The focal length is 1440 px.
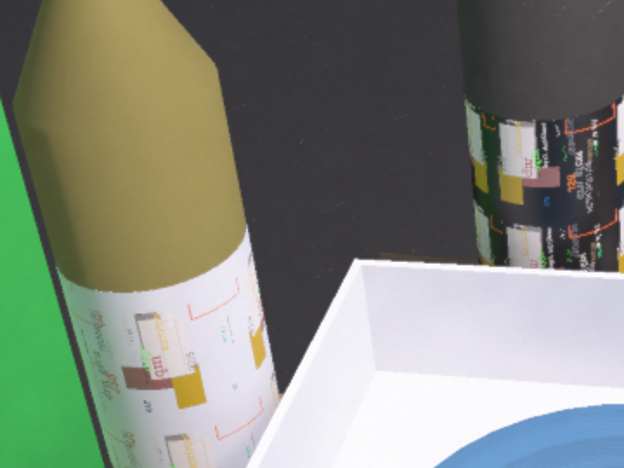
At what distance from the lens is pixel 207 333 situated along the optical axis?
0.656 metres

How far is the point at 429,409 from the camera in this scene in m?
0.785

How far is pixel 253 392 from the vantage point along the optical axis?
68.9cm

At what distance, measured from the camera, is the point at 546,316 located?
2.515ft

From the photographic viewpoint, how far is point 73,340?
263.3 centimetres

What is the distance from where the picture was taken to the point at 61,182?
0.617 metres

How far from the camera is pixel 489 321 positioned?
78.0 cm

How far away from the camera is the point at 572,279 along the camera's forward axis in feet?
2.459
